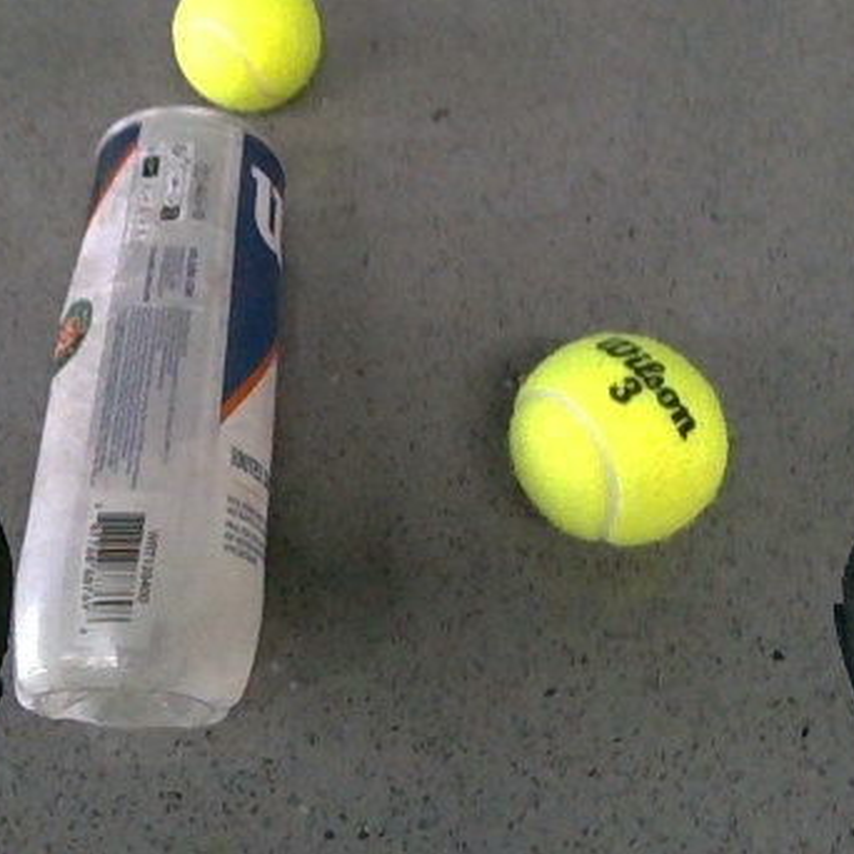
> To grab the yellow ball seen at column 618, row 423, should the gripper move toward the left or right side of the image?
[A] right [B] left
A
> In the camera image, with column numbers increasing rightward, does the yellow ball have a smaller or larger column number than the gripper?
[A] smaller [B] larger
B
